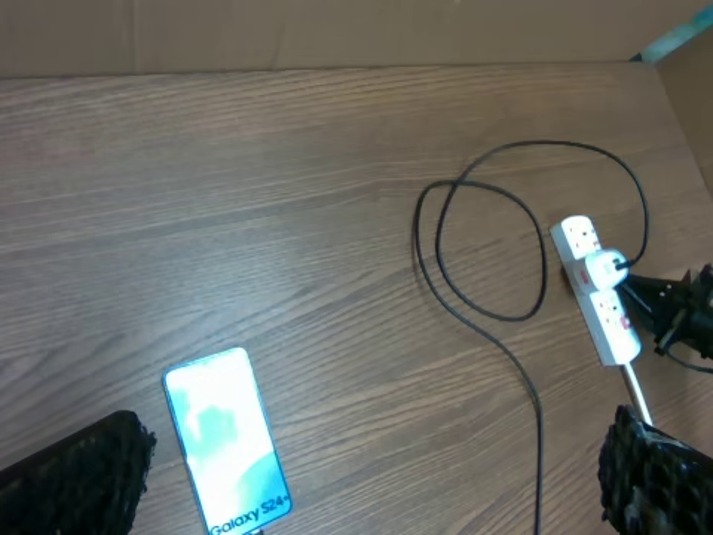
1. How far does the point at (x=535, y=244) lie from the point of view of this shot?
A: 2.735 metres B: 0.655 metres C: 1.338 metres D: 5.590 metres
B: 0.655 metres
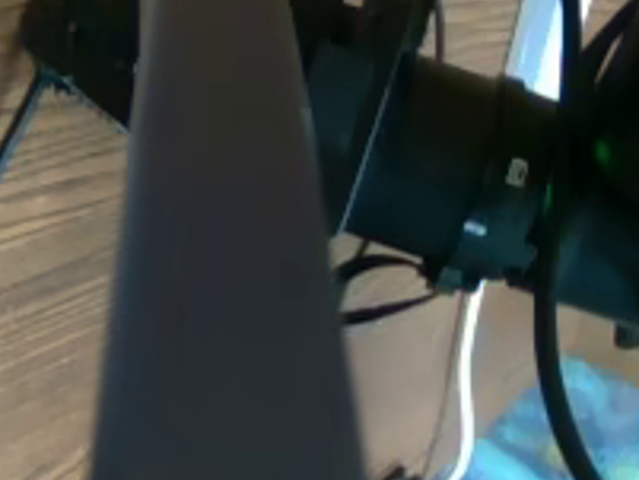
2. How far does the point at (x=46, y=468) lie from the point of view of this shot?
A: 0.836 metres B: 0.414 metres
B: 0.414 metres
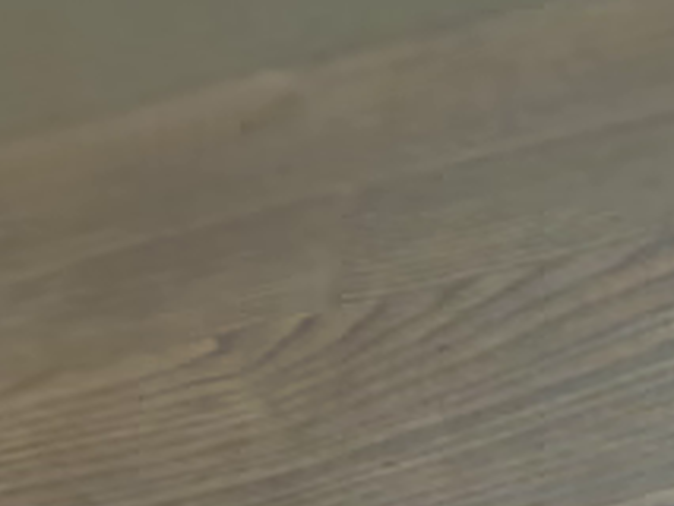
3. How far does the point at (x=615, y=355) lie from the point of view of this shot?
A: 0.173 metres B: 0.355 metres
B: 0.355 metres
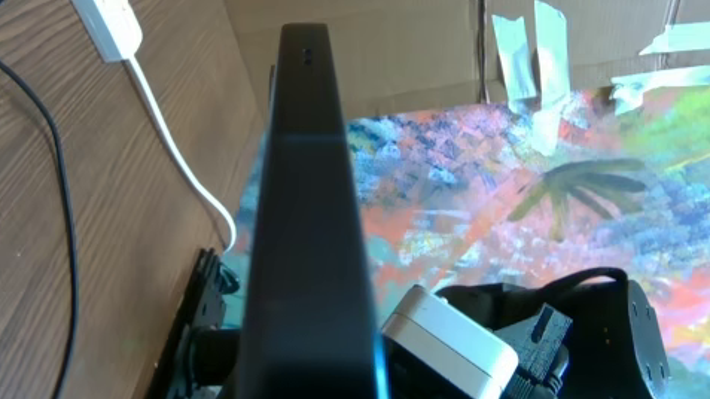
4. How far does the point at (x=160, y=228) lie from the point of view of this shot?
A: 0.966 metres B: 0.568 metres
B: 0.568 metres
